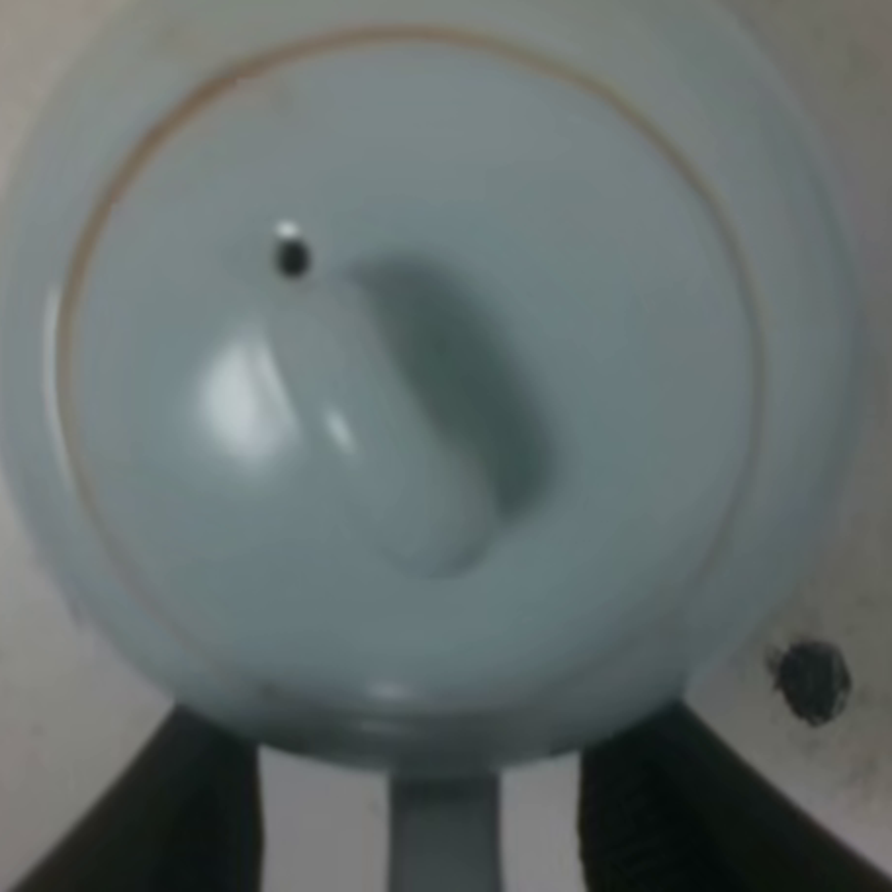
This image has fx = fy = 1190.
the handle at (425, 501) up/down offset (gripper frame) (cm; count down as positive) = -4.1
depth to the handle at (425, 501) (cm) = 7.4
